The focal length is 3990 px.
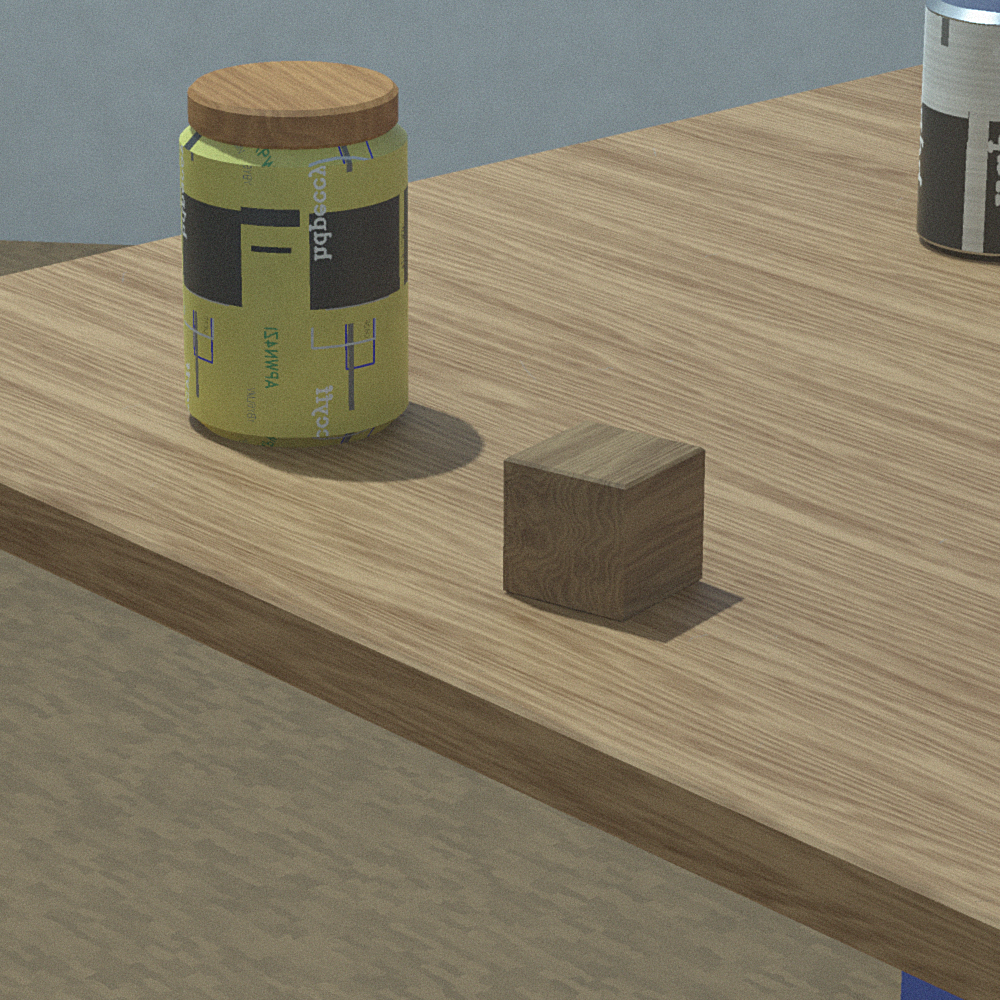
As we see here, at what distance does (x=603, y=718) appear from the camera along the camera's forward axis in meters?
1.257

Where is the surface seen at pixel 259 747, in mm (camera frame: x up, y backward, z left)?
(-216, -3472, 210)

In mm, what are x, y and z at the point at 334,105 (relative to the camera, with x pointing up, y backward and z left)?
(144, -1459, 61)

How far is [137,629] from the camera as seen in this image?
3728mm

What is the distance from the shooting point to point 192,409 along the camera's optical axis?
151.2cm

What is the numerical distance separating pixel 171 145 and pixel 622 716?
3.667 m

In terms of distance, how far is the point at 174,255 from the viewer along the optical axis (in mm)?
1733

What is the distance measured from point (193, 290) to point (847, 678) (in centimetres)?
33.4

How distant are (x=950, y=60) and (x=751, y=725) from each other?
53.5cm

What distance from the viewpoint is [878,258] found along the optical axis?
173.3 cm

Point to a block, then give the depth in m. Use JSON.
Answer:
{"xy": [603, 520], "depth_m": 1.324}

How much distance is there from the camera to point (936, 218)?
1734 millimetres

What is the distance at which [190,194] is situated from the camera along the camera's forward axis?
148.0 cm

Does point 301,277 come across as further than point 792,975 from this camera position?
No

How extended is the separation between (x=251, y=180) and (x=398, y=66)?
11.036ft

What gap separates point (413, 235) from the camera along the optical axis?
1763 mm

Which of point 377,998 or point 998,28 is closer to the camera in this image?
point 998,28

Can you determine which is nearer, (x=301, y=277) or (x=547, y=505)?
(x=547, y=505)
